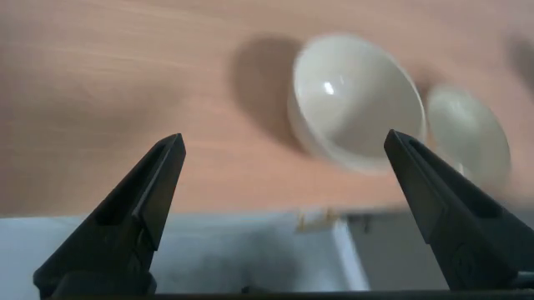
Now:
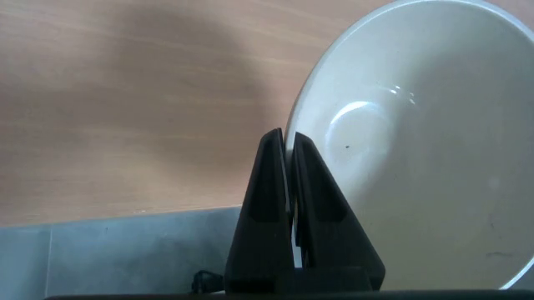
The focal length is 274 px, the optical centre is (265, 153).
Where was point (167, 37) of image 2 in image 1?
[248, 73]
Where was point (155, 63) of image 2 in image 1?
[241, 93]
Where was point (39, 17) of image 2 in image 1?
[165, 63]
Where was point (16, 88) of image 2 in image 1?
[152, 113]
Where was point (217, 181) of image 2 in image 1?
[291, 185]
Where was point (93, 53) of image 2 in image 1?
[199, 87]
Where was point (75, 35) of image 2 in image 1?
[187, 74]
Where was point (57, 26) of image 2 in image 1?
[175, 68]
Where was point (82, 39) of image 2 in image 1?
[191, 77]
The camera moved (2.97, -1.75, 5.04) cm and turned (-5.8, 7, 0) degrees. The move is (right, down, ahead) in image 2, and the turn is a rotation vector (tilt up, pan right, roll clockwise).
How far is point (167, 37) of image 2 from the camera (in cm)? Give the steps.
Match in image 1: (248, 73)
Lens distortion: small
Corrected for the turn = (248, 73) rotated by (5.8, -7, 0) degrees = (213, 40)
Shift in x = 213 - 167 = 46 px
Pixels from centre = 213 - 265 = -52 px
Depth = (focal length * move right - pixels from centre * move ahead) / shift = (274 * 2.97 - (-52) * 5.04) / 46 = (813.78 - (-262.08)) / 46 = 1075.86 / 46 = 23.4 cm
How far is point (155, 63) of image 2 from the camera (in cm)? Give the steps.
Match in image 1: (241, 93)
Lens distortion: small
Corrected for the turn = (241, 93) rotated by (5.8, -7, 0) degrees = (206, 62)
Shift in x = 206 - 155 = 51 px
Pixels from centre = 206 - 265 = -59 px
Depth = (focal length * move right - pixels from centre * move ahead) / shift = (274 * 2.97 - (-59) * 5.04) / 51 = (813.78 - (-297.36)) / 51 = 1111.14 / 51 = 21.8 cm
